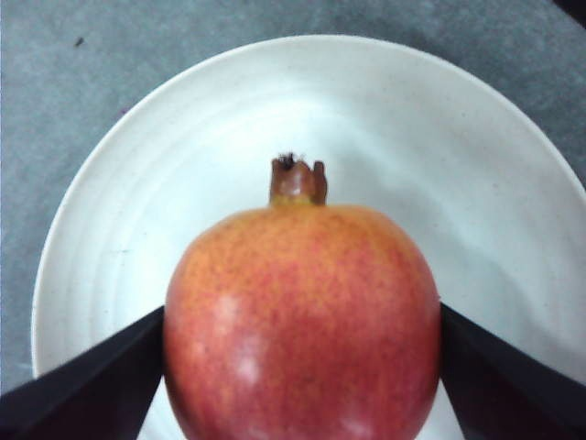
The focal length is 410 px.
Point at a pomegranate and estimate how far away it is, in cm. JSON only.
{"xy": [302, 325], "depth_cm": 8.6}
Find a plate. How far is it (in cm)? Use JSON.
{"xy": [417, 142], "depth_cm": 16.7}
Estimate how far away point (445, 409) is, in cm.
15.2
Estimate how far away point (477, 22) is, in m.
0.170
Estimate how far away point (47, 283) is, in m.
0.160
